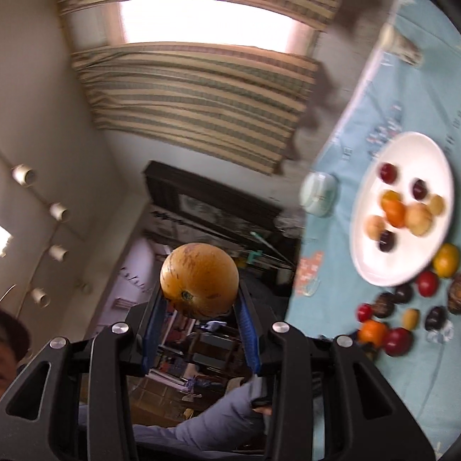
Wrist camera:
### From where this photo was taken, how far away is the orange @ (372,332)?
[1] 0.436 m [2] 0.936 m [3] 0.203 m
3

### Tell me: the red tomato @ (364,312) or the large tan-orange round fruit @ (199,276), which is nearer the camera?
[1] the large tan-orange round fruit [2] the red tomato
1

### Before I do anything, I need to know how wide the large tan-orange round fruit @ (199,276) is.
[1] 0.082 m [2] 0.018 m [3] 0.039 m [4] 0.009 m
3

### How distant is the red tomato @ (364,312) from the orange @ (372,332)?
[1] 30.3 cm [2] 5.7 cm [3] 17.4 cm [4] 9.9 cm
2

